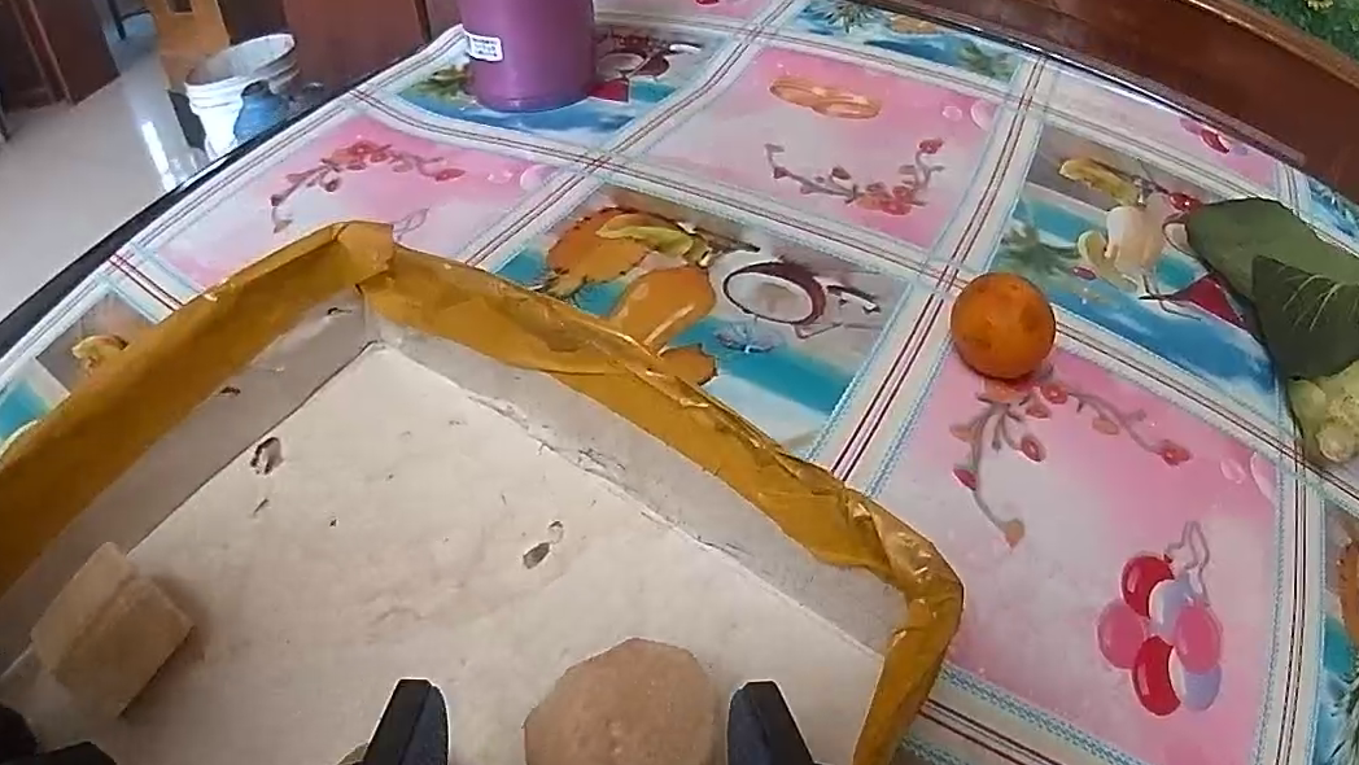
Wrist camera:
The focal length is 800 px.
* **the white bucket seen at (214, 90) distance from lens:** 148.8 centimeters
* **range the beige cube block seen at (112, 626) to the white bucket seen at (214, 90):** 177.3 centimeters
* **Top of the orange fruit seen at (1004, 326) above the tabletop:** 2.7 centimeters
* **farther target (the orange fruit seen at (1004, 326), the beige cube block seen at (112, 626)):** The orange fruit
